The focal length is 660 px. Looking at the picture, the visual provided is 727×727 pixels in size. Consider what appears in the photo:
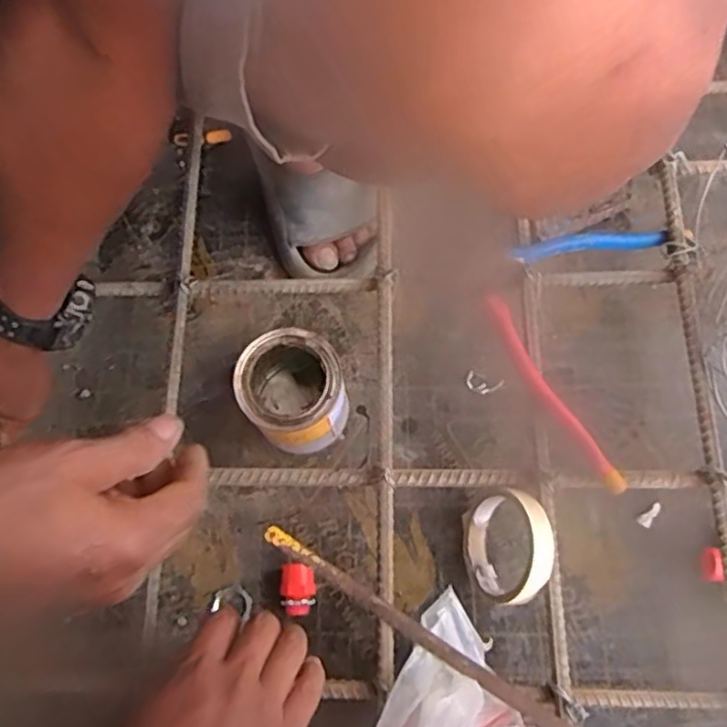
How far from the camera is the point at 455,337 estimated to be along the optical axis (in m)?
0.62

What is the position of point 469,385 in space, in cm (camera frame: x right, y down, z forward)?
(9.8, 2.1, 60.5)

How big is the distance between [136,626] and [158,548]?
30.2 cm

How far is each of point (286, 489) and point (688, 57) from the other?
1.598 ft

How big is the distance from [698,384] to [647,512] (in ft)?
0.39

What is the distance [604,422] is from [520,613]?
184 millimetres

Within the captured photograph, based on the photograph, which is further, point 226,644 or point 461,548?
point 461,548

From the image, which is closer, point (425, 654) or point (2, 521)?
point (2, 521)

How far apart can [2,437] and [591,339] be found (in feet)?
1.71

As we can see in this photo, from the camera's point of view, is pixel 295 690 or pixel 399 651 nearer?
pixel 295 690

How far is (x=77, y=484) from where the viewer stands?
28.3 cm

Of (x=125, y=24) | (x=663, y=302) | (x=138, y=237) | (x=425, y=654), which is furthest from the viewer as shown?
(x=138, y=237)

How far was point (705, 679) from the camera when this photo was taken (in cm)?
51.6

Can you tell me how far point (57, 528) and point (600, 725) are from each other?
45.0 centimetres

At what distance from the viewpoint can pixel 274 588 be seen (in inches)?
21.90

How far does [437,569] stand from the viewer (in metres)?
0.56

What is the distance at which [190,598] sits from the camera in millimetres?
555

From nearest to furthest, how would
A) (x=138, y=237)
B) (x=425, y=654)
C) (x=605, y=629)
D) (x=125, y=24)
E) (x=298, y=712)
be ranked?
1. (x=125, y=24)
2. (x=298, y=712)
3. (x=425, y=654)
4. (x=605, y=629)
5. (x=138, y=237)

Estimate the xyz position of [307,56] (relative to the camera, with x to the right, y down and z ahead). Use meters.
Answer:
(-0.019, -0.104, 0.221)

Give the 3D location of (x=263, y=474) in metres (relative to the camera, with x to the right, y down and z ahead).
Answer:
(-0.081, 0.090, 0.530)

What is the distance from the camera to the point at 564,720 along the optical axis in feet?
1.49

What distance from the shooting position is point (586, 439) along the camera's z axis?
1.697 ft

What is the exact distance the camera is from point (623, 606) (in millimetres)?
543
